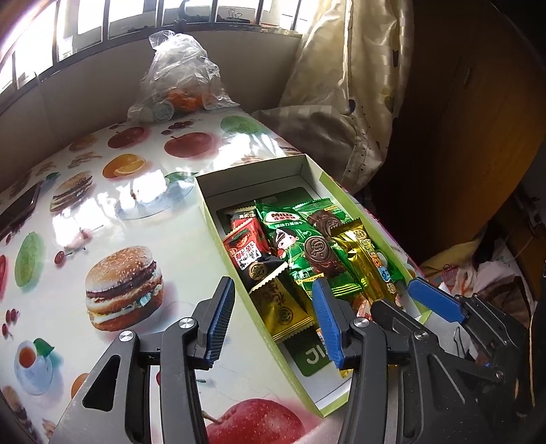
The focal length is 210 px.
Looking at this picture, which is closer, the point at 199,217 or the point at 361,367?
the point at 361,367

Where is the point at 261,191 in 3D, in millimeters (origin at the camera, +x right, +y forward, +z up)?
(-12, 252, 47)

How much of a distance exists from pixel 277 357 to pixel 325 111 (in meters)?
0.590

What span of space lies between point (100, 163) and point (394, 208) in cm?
101.7

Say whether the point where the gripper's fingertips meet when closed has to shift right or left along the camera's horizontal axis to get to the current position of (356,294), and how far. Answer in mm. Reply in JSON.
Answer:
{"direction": "right", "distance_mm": 68}

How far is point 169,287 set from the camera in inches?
6.66

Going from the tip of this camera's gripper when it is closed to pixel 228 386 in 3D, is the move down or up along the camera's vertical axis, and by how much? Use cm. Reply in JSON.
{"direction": "down", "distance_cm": 8.7}

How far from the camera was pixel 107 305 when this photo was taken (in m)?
0.143

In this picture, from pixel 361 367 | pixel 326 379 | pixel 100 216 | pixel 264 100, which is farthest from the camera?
pixel 264 100

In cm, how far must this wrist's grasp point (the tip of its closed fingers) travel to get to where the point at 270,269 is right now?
2.6

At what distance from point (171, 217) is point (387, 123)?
595 mm

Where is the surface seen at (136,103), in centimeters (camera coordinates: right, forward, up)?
(-28.1, 31.2, 26.2)

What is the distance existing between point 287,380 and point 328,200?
0.196m

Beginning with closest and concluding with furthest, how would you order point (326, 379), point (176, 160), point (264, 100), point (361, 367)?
point (361, 367) → point (326, 379) → point (176, 160) → point (264, 100)

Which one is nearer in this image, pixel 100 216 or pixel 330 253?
pixel 330 253

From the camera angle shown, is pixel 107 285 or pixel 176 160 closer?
pixel 107 285

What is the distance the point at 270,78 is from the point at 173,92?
0.359 m

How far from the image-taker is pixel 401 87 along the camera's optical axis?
1.329 ft

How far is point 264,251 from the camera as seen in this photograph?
0.167 m

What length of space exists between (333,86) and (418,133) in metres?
0.361

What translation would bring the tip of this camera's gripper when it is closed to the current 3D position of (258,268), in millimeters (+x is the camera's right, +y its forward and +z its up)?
(-9, 25, 5)

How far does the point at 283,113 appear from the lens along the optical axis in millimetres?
549

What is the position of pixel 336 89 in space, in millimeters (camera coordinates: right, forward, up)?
(202, 527, 434)

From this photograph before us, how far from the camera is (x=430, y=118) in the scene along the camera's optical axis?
50.6cm

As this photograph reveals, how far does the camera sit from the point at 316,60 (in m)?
0.485

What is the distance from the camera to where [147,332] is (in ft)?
0.460

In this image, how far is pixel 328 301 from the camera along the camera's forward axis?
3.69 inches
